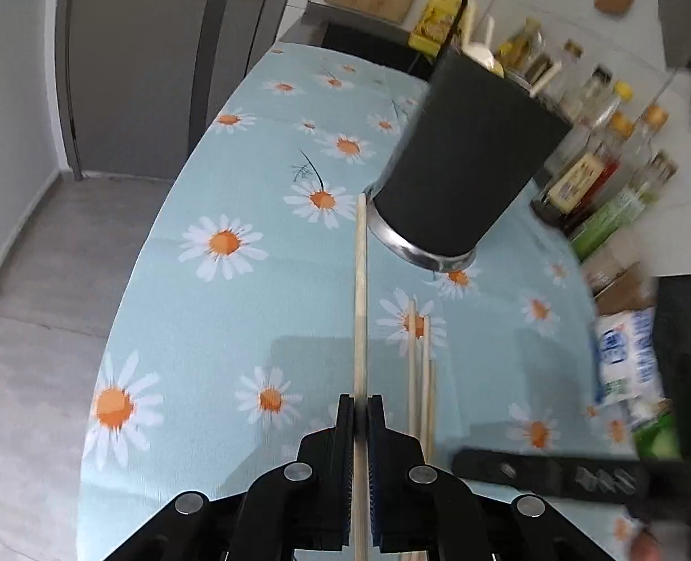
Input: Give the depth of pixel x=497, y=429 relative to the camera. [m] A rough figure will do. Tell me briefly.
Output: The z-distance from the camera to pixel x=497, y=429 is 0.21 m.
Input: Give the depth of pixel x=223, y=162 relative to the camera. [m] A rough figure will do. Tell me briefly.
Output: The z-distance from the camera to pixel x=223, y=162 is 0.29 m.
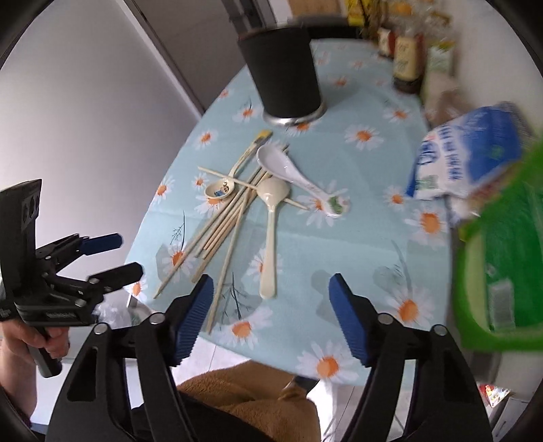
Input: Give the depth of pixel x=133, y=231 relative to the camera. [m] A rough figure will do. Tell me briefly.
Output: The z-distance from the camera to pixel x=133, y=231 is 1.33 m.
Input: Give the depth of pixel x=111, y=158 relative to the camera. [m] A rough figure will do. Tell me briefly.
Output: The z-distance from the camera to pixel x=111, y=158 is 1.05 m.
